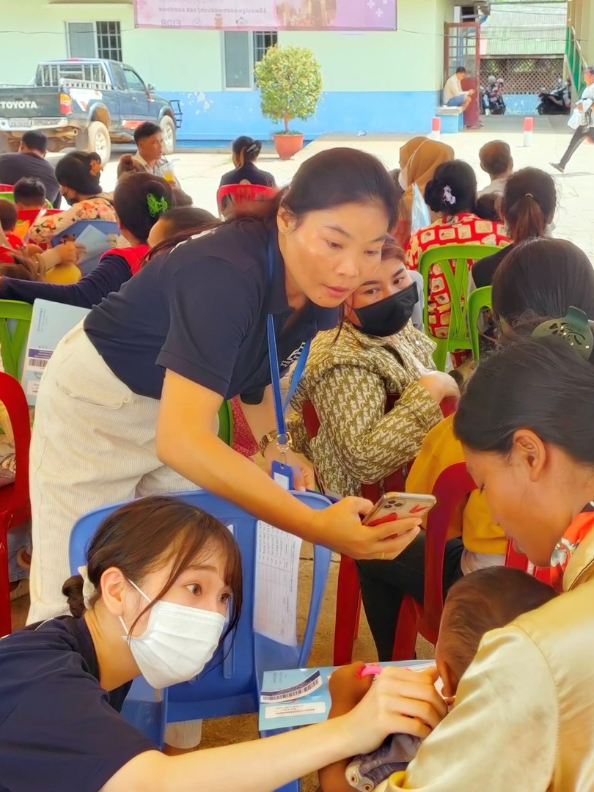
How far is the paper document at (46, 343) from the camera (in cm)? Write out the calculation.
Endpoints: (86, 308), (29, 406)
Real size ≈ 31.4 cm
Apparent size = √((86 − 29)² + (406 − 308)²) = 113 px
Focal length ≈ 950 px
Distance = focal length × real size / apparent size = 950 × 31.4 / 113 = 264.0 cm
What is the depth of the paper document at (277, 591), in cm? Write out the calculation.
Endpoints: (280, 529), (275, 641)
Real size ≈ 21.6 cm
Apparent size = √((280 − 275)² + (641 − 529)²) = 112 px
Distance = focal length × real size / apparent size = 950 × 21.6 / 112 = 183.2 cm
